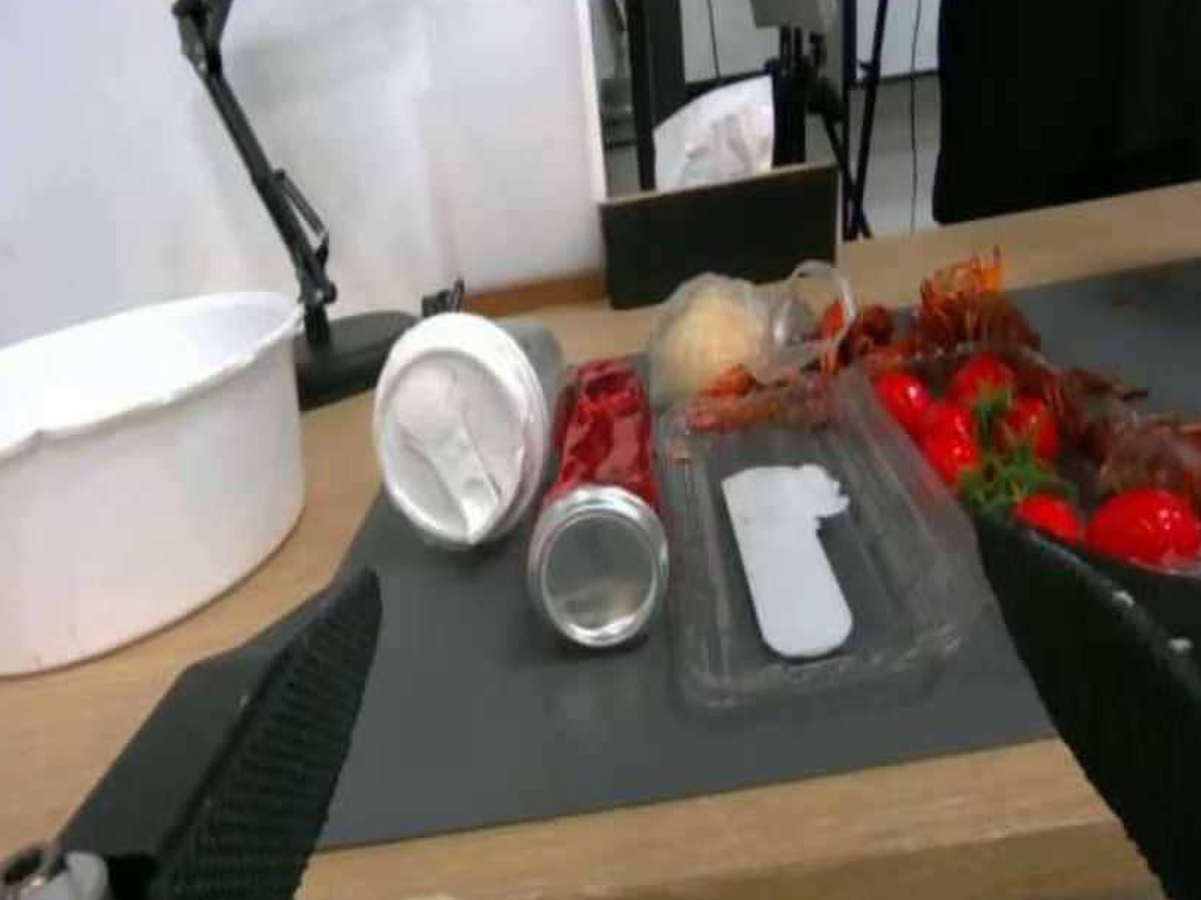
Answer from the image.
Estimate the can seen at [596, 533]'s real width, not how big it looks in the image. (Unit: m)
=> 0.054
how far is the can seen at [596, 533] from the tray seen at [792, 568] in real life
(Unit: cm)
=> 9.1
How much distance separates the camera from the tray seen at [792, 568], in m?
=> 0.313
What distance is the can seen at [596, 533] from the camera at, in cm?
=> 27.7
